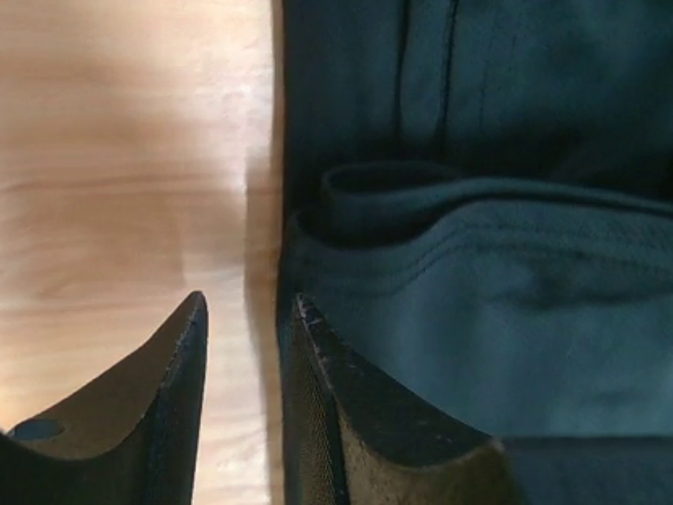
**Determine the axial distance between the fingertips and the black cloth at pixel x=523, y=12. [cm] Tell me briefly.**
4.6 centimeters in the pointing direction.

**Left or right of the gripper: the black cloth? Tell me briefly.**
Right, I think.

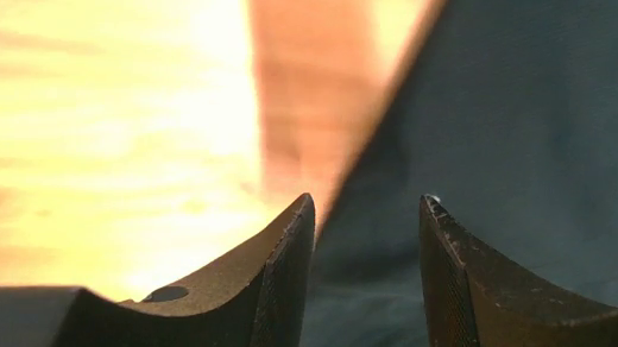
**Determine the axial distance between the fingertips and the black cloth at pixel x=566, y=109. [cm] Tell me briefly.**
3.0 centimeters in the pointing direction.

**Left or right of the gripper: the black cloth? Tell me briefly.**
Right, I think.

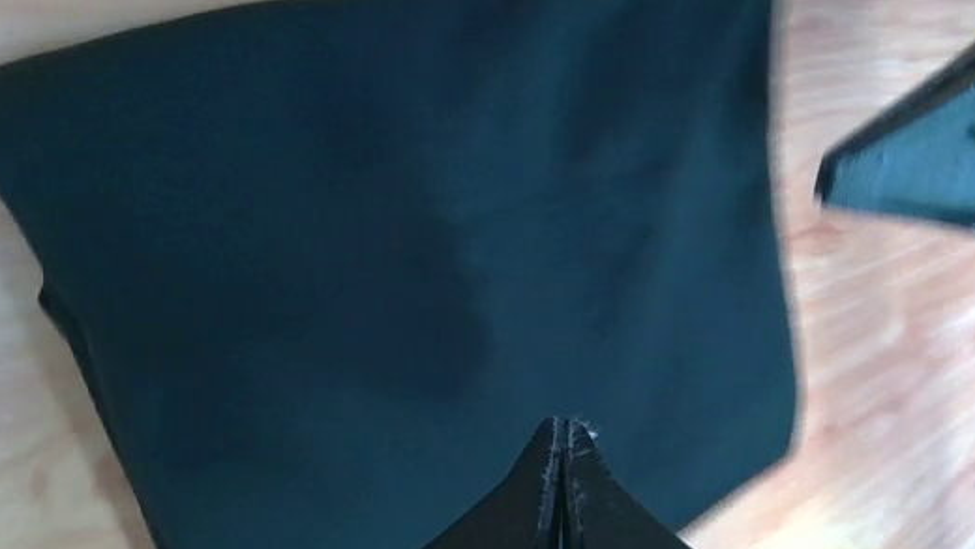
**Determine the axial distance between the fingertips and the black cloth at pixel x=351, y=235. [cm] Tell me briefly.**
6.3 centimeters in the pointing direction.

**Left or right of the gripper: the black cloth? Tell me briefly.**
Left, I think.

